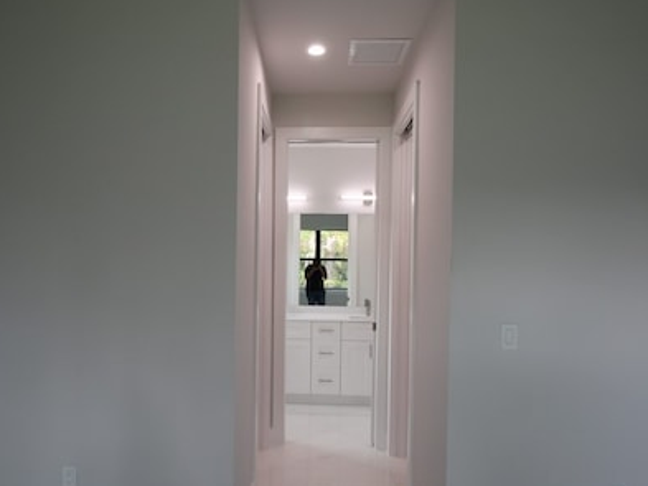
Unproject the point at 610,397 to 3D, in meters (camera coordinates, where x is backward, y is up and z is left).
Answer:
(-2.24, -0.65, -1.18)

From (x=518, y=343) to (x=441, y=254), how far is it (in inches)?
19.4

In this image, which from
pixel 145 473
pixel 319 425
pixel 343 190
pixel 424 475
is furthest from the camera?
pixel 343 190

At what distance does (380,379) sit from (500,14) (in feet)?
8.52

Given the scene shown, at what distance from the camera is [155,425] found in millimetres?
2189

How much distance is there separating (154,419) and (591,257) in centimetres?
197

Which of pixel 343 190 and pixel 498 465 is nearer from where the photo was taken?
pixel 498 465

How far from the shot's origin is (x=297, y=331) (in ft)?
17.4

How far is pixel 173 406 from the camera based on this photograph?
220cm

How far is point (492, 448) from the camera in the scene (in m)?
2.20

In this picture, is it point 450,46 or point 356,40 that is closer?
point 450,46

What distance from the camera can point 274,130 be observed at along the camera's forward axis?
13.0 ft

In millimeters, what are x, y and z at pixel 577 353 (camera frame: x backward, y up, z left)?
(-2239, -463, -1041)

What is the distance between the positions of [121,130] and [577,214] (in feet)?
6.44

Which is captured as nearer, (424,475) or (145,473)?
(145,473)

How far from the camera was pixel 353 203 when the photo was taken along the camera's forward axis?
5.62 meters

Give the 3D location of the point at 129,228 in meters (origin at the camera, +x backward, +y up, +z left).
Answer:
(-2.25, 0.06, 0.85)

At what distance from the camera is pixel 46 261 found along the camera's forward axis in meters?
2.25

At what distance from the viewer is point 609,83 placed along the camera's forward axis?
7.61 ft

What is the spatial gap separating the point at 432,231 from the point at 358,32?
48.1 inches

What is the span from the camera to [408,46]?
3188 mm

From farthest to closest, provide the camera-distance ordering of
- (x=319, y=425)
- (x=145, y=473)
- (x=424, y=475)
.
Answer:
(x=319, y=425), (x=424, y=475), (x=145, y=473)

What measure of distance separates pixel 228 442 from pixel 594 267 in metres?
1.70
